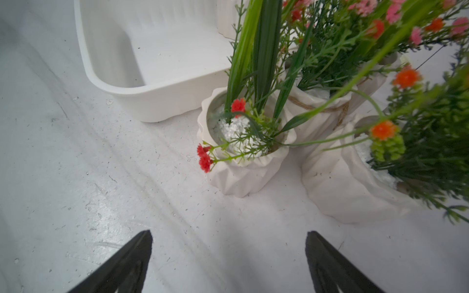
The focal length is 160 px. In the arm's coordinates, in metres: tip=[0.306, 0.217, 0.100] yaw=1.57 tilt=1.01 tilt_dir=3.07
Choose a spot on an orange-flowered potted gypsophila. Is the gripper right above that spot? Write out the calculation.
Orange-flowered potted gypsophila: at (393, 169)
Where the gripper would land: (218, 245)
Error right in the picture ≈ 0.124 m
Error up in the picture ≈ 0.045 m
Picture right, in the arm's axes = (cos(yaw), sin(yaw)) = (cos(1.57), sin(1.57)) = (0.001, 1.000)
Picture up, in the arm's axes = (-sin(yaw), cos(yaw)) = (-1.000, 0.001)
Move = error right × picture right + error up × picture up = 0.124 × (0.001, 1.000) + 0.045 × (-1.000, 0.001) = (-0.045, 0.124) m
Target = tip + move = (0.306, 0.217) + (-0.045, 0.124) = (0.261, 0.341) m
Length of the move = √((-0.045)² + 0.124²) = 0.132 m
Lined up (within 0.02 m)? 0.132 ≥ 0.02, so no
